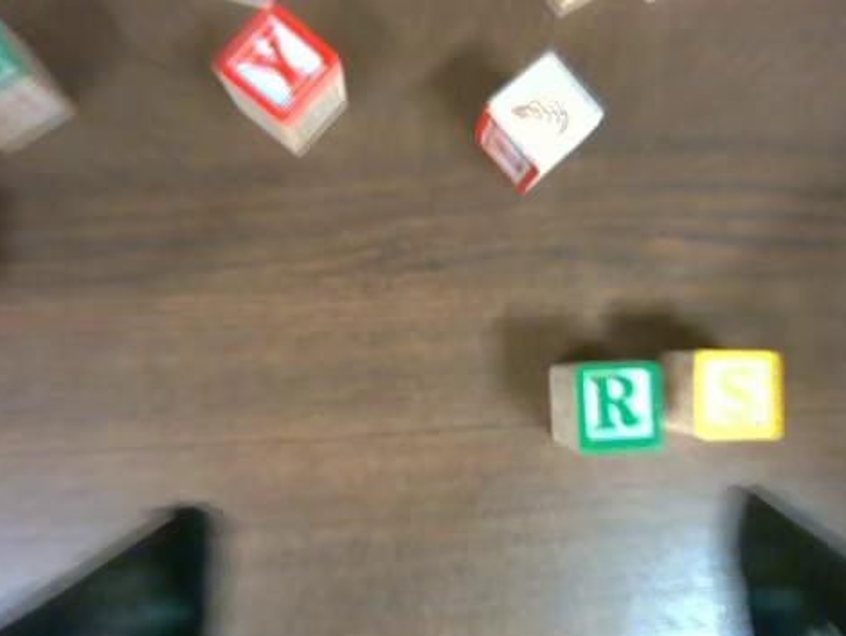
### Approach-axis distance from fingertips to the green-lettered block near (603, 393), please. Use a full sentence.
The forward offset of the green-lettered block near (603, 393) from the gripper's fingertips along the gripper's axis is 97 millimeters.

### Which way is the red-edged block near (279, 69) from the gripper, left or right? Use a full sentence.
In this image, the red-edged block near (279, 69) sits on the gripper's left.

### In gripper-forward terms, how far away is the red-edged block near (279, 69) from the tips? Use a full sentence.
The approach depth from the fingertips to the red-edged block near (279, 69) is about 139 millimeters.

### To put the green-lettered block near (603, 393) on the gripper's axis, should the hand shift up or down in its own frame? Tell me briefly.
Shift down.

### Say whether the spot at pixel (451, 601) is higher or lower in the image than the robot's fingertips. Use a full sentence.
In the image, the spot at pixel (451, 601) appears lower than the robot's fingertips.

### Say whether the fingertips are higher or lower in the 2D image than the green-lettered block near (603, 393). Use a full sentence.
In the 2D image, the fingertips appear lower than the green-lettered block near (603, 393).

